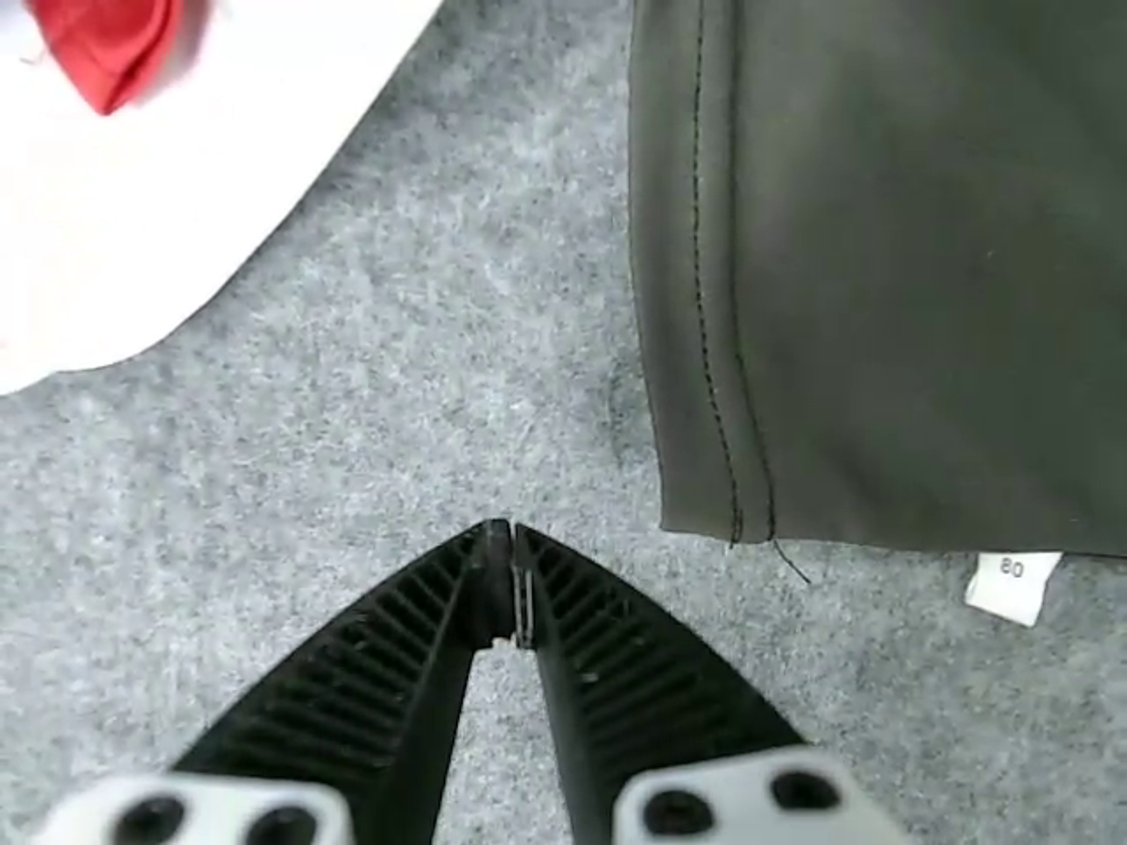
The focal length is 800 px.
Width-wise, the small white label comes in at 0.015 m.
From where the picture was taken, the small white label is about 0.164 m away.
